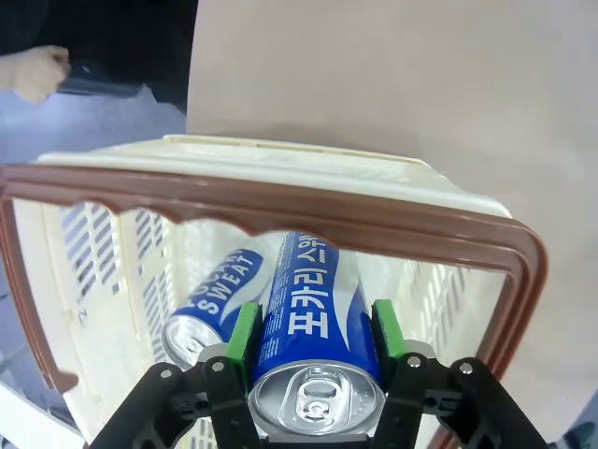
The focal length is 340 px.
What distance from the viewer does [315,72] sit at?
10.62 inches

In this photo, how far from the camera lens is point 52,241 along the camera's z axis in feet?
0.545

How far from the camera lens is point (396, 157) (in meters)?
0.280

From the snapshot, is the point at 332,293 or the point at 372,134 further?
the point at 372,134

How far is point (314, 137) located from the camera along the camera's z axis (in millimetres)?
289

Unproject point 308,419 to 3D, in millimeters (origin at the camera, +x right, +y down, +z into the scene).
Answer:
(4, 65, 105)

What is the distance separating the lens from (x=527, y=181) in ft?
0.871

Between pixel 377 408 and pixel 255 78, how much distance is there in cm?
27.1

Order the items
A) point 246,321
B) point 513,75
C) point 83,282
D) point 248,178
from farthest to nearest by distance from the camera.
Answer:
point 513,75 > point 83,282 > point 246,321 > point 248,178

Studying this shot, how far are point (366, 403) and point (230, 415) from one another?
4.9 cm

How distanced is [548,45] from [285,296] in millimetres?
322

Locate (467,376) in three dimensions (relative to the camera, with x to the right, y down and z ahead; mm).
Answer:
(53, 46, 91)

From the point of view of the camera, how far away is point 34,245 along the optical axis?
14.9 centimetres

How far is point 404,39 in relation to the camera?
0.247 m

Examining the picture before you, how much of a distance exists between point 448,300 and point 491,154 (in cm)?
16.6

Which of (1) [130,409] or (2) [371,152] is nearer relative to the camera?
(1) [130,409]

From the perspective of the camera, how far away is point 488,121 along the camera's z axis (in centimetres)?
25.7

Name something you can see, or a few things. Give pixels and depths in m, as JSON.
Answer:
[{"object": "shopping basket", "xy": [281, 200], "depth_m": 0.102}]
